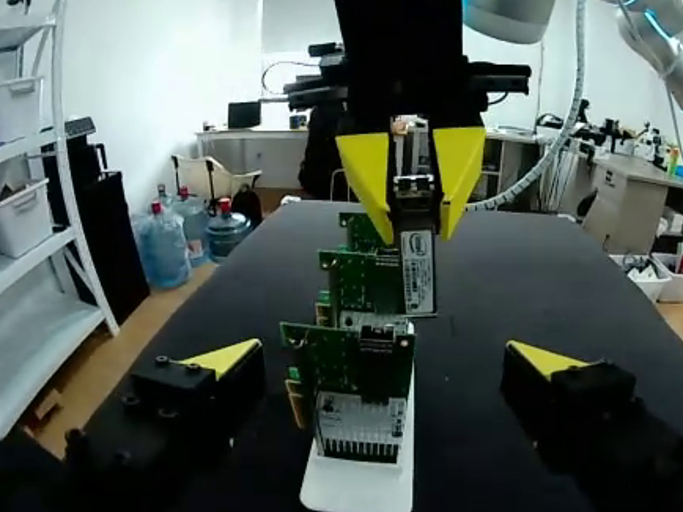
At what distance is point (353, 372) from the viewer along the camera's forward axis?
0.16m

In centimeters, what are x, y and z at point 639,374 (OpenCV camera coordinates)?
(33.0, 14.9, 24.5)

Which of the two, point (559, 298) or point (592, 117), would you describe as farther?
point (592, 117)

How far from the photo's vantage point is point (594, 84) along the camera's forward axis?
6.668ft

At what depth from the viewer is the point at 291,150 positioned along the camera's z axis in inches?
123.94

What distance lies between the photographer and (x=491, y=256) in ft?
1.69

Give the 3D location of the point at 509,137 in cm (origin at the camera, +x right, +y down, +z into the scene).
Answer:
(128.5, -90.3, 220.5)

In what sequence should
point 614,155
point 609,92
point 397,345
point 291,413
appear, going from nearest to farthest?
point 397,345 < point 291,413 < point 614,155 < point 609,92

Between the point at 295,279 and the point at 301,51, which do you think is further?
the point at 301,51

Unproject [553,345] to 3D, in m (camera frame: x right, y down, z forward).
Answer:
(0.240, 0.111, 0.318)

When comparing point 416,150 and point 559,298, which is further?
point 416,150

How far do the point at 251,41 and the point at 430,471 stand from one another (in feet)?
11.40

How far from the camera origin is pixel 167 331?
1.191ft

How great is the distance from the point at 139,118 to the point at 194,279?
1.17 m

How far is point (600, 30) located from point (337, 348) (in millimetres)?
3489

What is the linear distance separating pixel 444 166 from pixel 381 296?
11.0 cm

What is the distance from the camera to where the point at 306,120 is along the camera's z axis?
249.8 cm

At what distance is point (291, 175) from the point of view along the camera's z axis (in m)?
3.28

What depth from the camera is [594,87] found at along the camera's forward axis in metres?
2.04

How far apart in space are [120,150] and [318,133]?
133.1 cm

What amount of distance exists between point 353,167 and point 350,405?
12.6 cm

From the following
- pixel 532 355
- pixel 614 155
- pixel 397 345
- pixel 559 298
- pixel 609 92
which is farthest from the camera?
pixel 609 92

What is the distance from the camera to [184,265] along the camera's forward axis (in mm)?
1787
